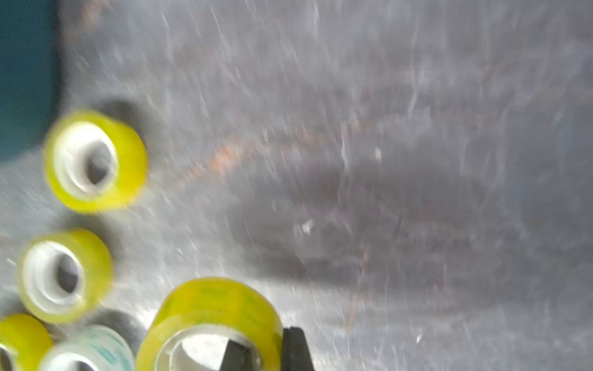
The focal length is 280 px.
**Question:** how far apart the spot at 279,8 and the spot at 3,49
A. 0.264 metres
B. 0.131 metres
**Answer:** B. 0.131 metres

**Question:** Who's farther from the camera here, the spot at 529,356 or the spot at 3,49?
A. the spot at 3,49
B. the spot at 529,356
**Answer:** B. the spot at 529,356

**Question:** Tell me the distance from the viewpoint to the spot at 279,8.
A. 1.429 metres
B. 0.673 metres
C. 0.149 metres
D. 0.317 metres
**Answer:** C. 0.149 metres

